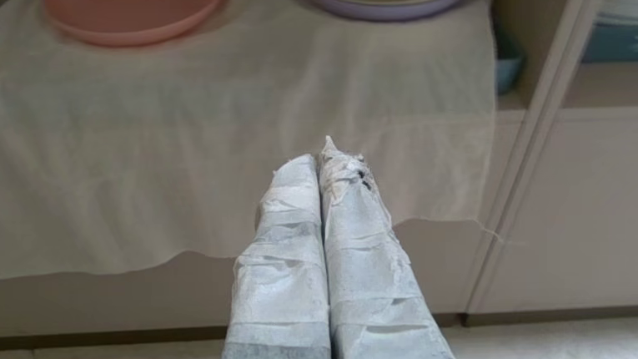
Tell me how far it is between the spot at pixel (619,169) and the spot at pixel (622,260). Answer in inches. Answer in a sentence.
The Euclidean distance from the spot at pixel (619,169) to the spot at pixel (622,260) measures 7.1 inches.

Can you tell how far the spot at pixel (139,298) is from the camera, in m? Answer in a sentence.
From the lens, the spot at pixel (139,298) is about 0.710 meters away.

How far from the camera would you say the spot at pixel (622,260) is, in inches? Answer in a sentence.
The estimated depth of the spot at pixel (622,260) from the camera is 29.2 inches.

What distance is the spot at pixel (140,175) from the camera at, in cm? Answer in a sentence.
The depth of the spot at pixel (140,175) is 54.7 centimeters.

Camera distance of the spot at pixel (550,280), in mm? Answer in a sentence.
In this image, the depth of the spot at pixel (550,280) is roughly 757 millimeters.

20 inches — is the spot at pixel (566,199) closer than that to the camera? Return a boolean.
false

